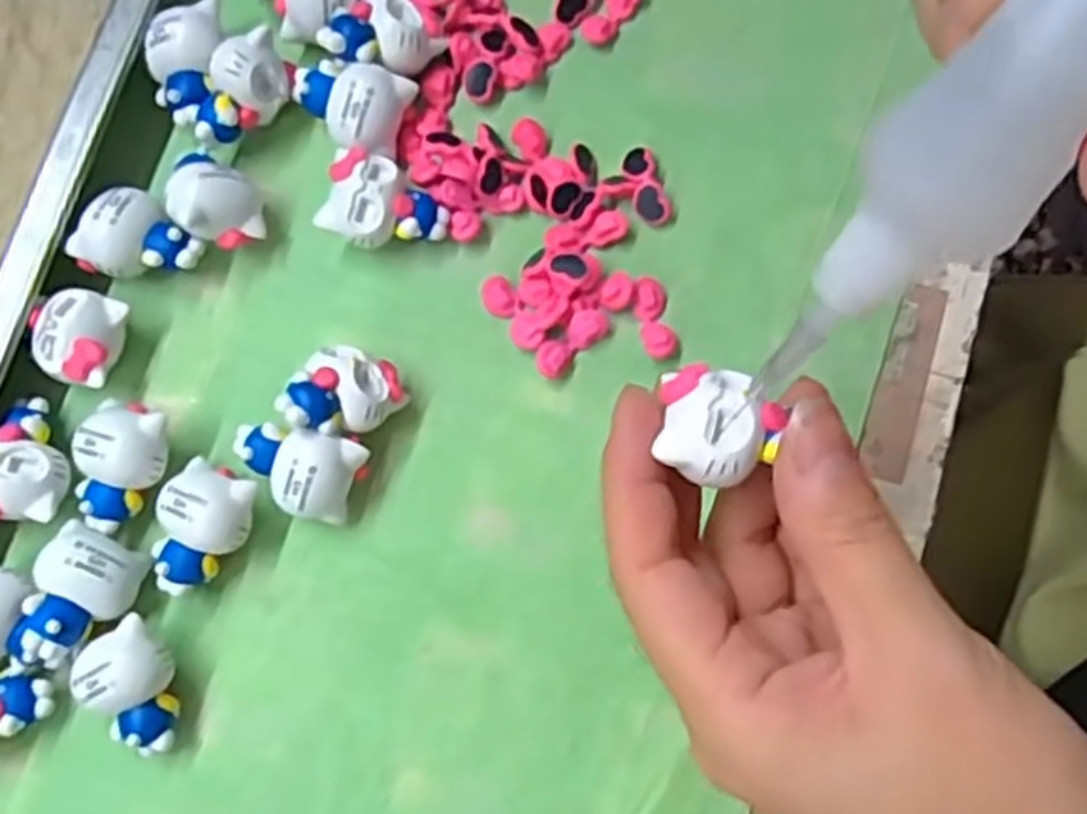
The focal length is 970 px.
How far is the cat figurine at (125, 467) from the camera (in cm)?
26.2
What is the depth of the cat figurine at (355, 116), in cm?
27.9
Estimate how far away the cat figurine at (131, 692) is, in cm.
25.3
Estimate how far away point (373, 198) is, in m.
0.27
